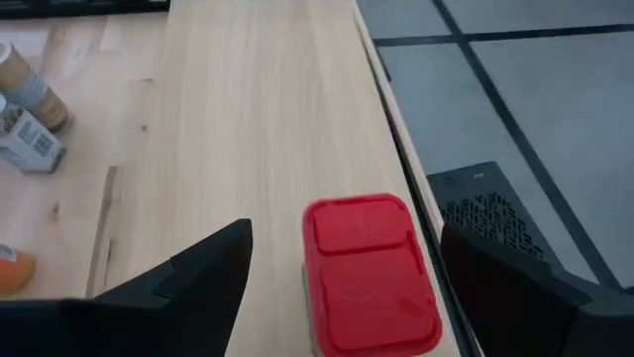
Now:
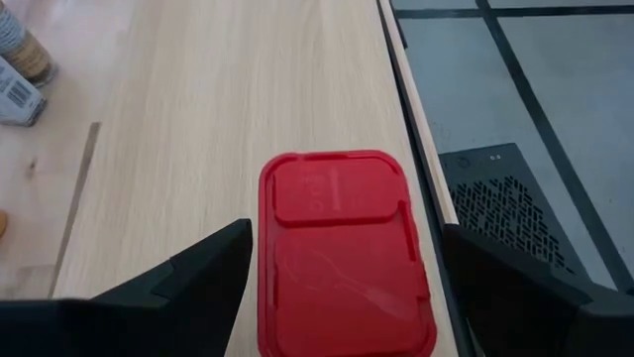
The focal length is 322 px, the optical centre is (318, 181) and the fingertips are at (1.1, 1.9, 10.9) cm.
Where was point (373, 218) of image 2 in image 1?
[389, 245]
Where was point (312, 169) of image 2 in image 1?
[341, 211]
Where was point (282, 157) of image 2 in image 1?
[318, 203]
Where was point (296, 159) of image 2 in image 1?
[328, 204]
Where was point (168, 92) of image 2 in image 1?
[196, 142]
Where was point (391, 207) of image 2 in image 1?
[402, 236]
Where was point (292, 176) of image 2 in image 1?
[327, 217]
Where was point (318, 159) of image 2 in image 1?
[344, 203]
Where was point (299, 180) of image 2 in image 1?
[333, 220]
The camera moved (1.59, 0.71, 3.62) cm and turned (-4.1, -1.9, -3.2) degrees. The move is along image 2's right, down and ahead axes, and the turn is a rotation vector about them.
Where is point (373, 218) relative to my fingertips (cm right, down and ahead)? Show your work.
Same point in image 1: (389, 245)
Lens distortion: small
Corrected for the turn = (389, 245) rotated by (4.1, 1.9, 3.2) degrees = (396, 226)
Shift in x = 396 - 373 = 23 px
Pixels from centre = 396 - 318 = 78 px
Depth = (focal length × move right - pixels from centre × move ahead) / shift = (322 × 1.59 - 78 × 3.62) / 23 = (511.98 - 282.36) / 23 = 229.62 / 23 = 10.0 cm
Right of the camera = (x - centre x) × depth / focal length = (373 - 318) × 10.0 / 322 = 1.7 cm
Down from the camera = (y - centre y) × depth / focal length = (218 - 181) × 10.0 / 322 = 1.1 cm
Offset = (right, down, depth) - fingertips = (1.7, 1.1, 10.0) - (1.1, 1.9, 10.9) = (0.6, -0.8, -0.9) cm
Is that point where the fingertips would close? yes
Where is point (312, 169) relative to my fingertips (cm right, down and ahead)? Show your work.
Same point in image 1: (341, 211)
Lens distortion: small
Corrected for the turn = (341, 211) rotated by (4.1, 1.9, 3.2) degrees = (351, 189)
Shift in x = 351 - 312 = 39 px
Pixels from centre = 351 - 318 = 33 px
Depth = (focal length × move right - pixels from centre × move ahead) / shift = (322 × 1.59 - 33 × 3.62) / 39 = (511.98 - 119.46) / 39 = 392.52 / 39 = 10.1 cm
Right of the camera = (x - centre x) × depth / focal length = (312 - 318) × 10.1 / 322 = -0.2 cm
Down from the camera = (y - centre y) × depth / focal length = (169 - 181) × 10.1 / 322 = -0.4 cm
Offset = (right, down, depth) - fingertips = (-0.2, -0.4, 10.1) - (1.1, 1.9, 10.9) = (-1.3, -2.3, -0.8) cm
Is that point where the fingertips would close? no
